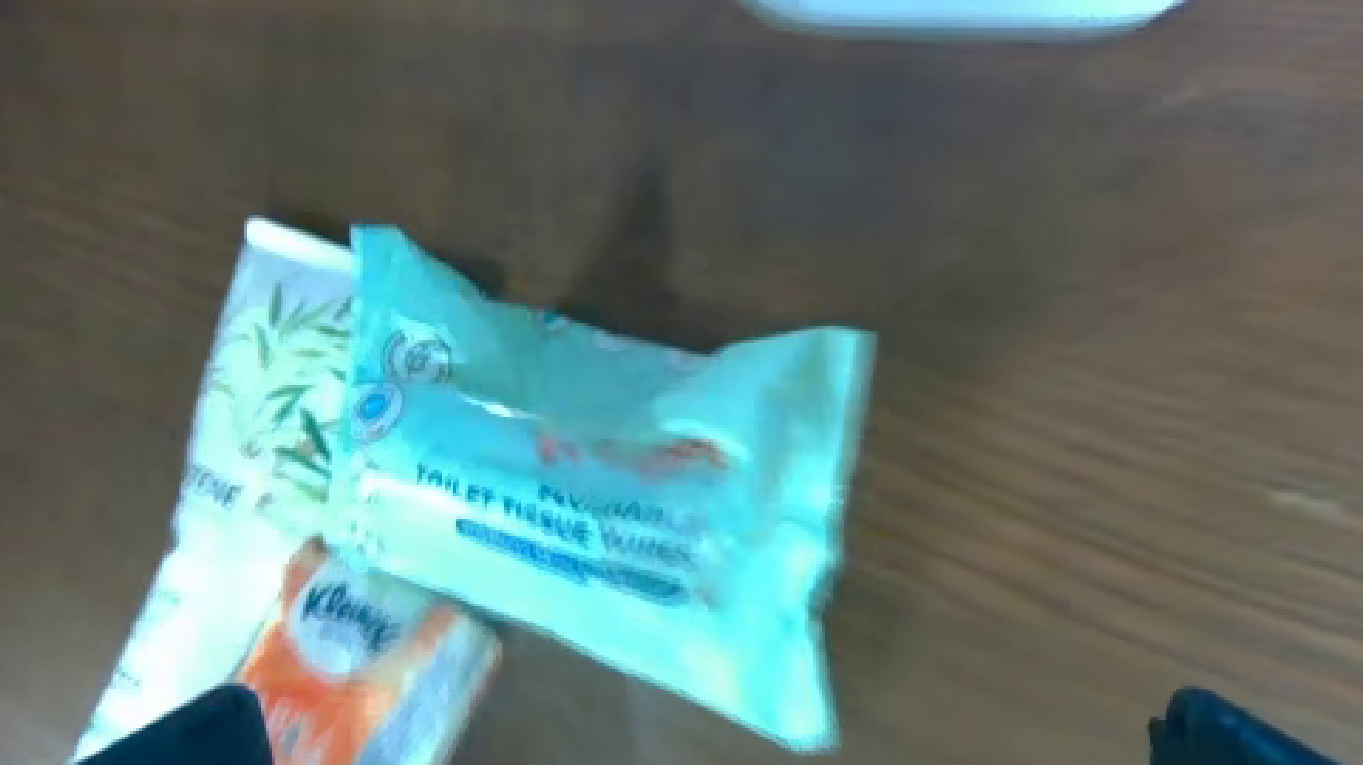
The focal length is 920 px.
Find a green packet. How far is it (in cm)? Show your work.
Pixel: (590, 474)
Edges: (340, 432), (841, 543)
Size in pixels = √((841 - 340)² + (543 - 432)²) = 513 px
Physical size ≈ 10.8 cm
Distance = focal length · physical size / size in pixels = 920 · 10.8 / 513 = 19.4 cm
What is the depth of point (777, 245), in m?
0.21
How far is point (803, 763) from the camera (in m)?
0.20
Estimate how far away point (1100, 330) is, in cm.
17.8
